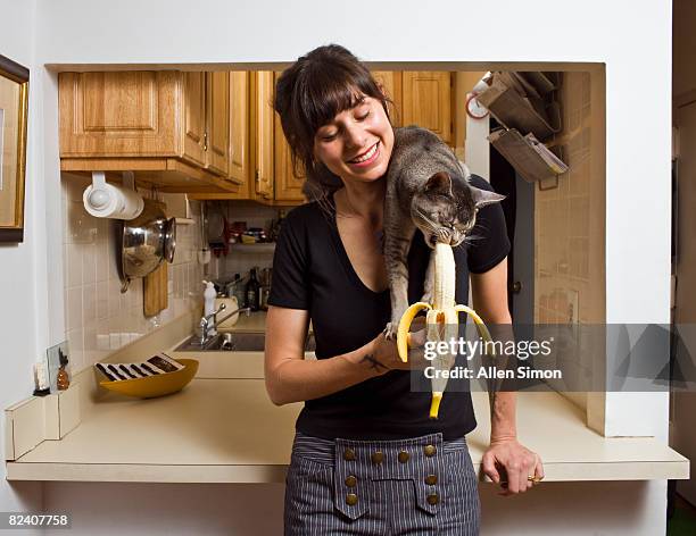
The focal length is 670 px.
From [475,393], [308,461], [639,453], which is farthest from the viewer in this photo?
[475,393]

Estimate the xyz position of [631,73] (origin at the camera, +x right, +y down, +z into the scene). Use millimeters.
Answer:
(615, -423, 1456)

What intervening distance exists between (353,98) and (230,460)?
0.82 m

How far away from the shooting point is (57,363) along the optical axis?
1542mm

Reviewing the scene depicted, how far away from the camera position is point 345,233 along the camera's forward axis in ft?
3.83

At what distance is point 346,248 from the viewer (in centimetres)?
116

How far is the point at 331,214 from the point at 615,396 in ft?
2.66

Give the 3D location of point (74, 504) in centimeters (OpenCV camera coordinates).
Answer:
(-63, 55, 155)

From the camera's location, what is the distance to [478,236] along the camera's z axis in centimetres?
116

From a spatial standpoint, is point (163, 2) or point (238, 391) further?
point (238, 391)

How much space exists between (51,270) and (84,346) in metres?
0.31

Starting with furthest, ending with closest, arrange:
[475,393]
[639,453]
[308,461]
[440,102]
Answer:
[440,102] → [475,393] → [639,453] → [308,461]

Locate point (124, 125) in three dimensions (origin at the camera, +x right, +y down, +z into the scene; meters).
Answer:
(-0.52, -0.33, 1.56)

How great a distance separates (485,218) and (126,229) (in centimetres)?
121

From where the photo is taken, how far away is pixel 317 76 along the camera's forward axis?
0.99 metres

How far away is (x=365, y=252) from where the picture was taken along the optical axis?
115cm

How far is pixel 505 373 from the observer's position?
1348 mm

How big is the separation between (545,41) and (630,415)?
85 centimetres

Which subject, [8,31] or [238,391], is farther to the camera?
[238,391]

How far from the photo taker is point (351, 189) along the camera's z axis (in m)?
1.12

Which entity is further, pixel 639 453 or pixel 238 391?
pixel 238 391

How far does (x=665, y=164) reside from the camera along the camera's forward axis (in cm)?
147

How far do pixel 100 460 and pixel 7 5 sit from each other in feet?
3.10
